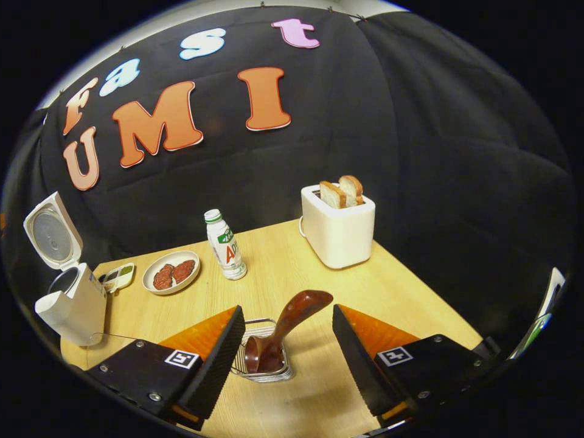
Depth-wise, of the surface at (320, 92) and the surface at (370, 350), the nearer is the surface at (370, 350).
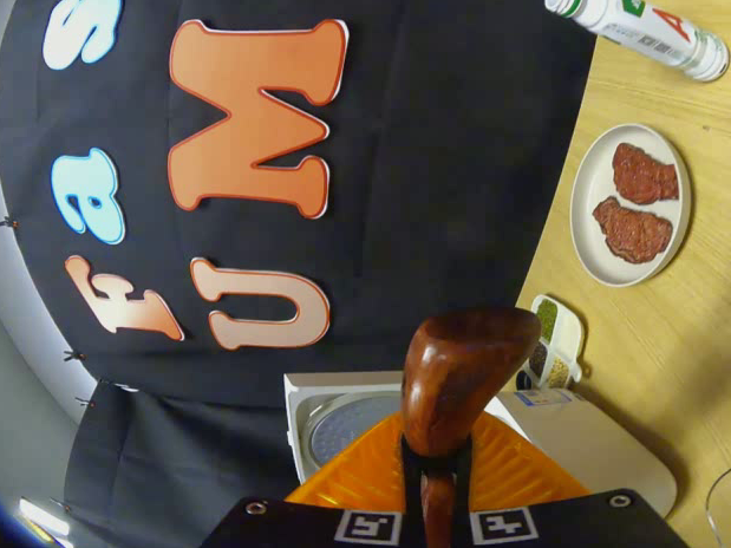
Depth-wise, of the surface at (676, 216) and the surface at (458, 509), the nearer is the surface at (458, 509).
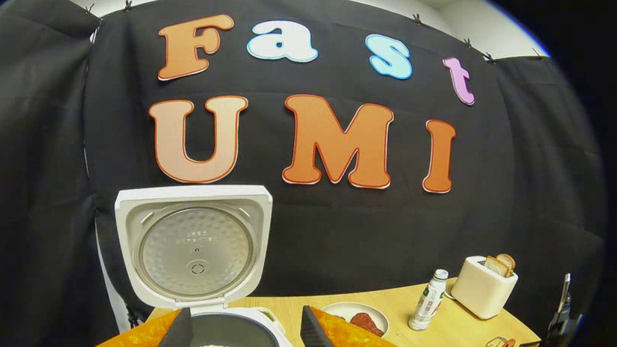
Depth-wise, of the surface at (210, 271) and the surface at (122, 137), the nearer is the surface at (210, 271).
